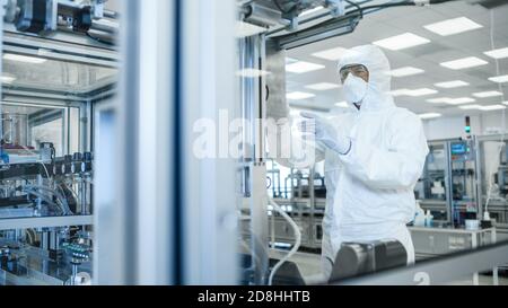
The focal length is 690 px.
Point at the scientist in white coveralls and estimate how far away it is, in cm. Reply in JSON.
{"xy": [367, 158], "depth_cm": 295.5}
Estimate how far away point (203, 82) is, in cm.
187.1
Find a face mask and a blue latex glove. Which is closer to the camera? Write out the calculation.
Face mask: pixel (355, 89), depth ≈ 333.0 cm
Blue latex glove: pixel (324, 133), depth ≈ 301.6 cm
Compare the depths: 301.6 < 333.0
Answer: blue latex glove
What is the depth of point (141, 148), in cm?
182.2
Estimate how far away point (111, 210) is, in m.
1.845
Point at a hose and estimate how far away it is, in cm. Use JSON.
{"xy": [294, 247], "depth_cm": 247.9}
